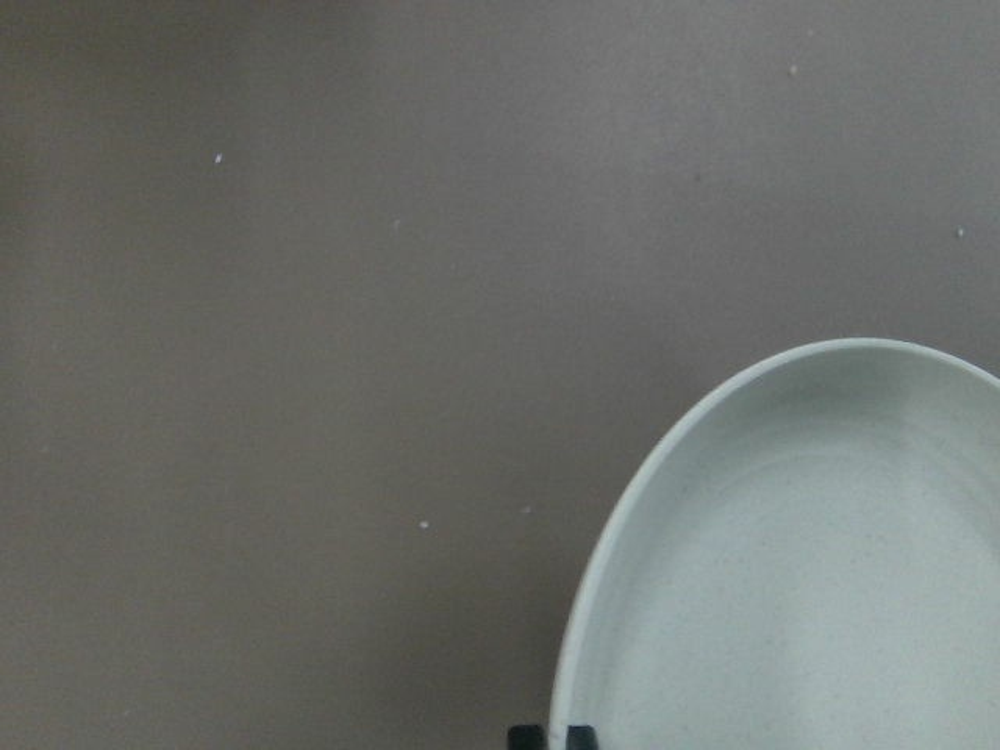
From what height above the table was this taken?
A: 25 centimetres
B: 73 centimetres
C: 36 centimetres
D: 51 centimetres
A: 25 centimetres

